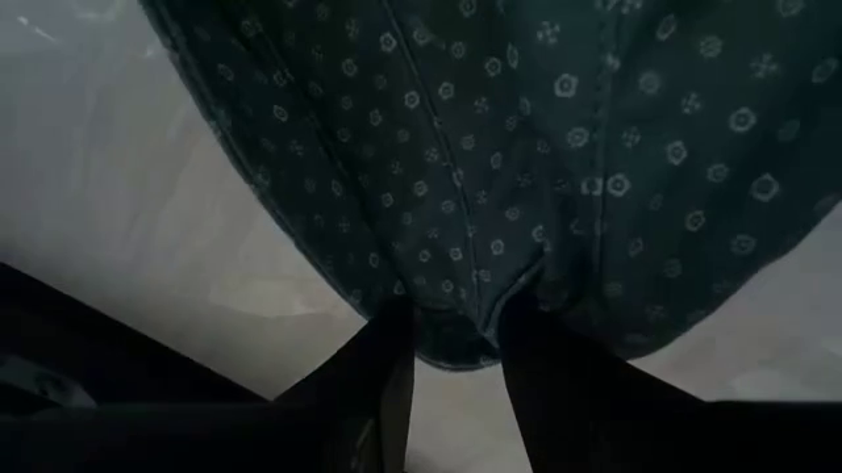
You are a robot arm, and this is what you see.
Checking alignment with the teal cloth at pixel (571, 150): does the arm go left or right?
right
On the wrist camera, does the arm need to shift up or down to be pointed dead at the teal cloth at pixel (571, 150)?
up
